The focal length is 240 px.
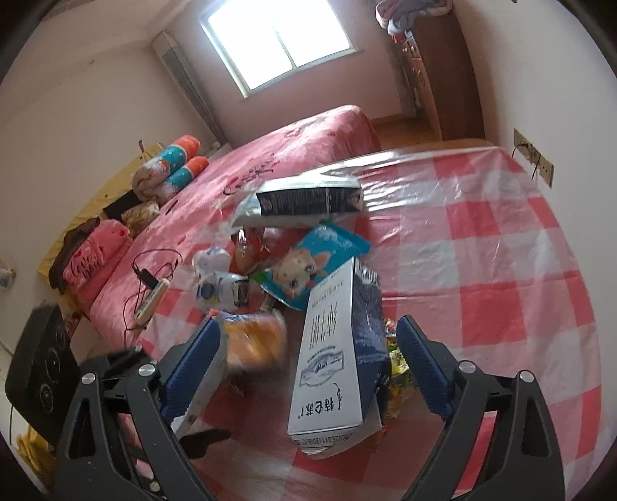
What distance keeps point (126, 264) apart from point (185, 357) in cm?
153.2

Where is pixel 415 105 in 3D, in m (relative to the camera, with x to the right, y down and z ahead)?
(1.025, -1.467, 1.823)

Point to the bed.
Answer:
(292, 147)

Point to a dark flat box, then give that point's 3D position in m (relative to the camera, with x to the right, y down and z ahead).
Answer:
(308, 198), at (-0.002, -0.070, 0.287)

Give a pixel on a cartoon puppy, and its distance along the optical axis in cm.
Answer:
(312, 265), 22.7 cm

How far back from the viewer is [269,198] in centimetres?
28.7

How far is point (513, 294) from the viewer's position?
142 millimetres

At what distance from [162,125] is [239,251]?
9.608ft

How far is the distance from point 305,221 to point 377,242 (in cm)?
9.8

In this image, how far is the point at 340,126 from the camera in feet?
3.448

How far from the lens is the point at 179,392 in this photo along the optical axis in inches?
2.62

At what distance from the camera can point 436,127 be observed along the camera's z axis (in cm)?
128.6

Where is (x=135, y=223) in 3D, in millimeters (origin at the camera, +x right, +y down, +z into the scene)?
(-1374, -251, 1485)

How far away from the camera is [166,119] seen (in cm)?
215.8

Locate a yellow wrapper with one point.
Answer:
[397,366]

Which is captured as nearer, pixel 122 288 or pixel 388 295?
pixel 388 295

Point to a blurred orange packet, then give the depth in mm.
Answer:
[254,338], 190 mm

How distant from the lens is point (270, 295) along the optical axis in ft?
0.800

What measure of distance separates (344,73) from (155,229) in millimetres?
2222

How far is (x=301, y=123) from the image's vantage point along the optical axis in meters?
1.462

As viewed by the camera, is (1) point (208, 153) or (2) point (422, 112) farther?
(1) point (208, 153)

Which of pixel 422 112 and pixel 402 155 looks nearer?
pixel 402 155

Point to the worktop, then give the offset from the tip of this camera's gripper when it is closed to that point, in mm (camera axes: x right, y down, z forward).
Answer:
(481, 269), offset (151, -23, 42)
